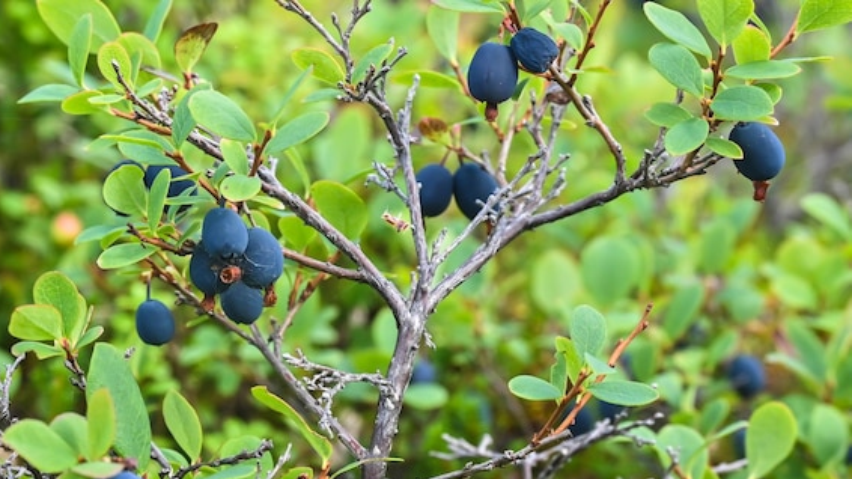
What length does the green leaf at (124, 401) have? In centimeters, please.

2.1 centimetres

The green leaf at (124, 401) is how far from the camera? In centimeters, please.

27.8 centimetres

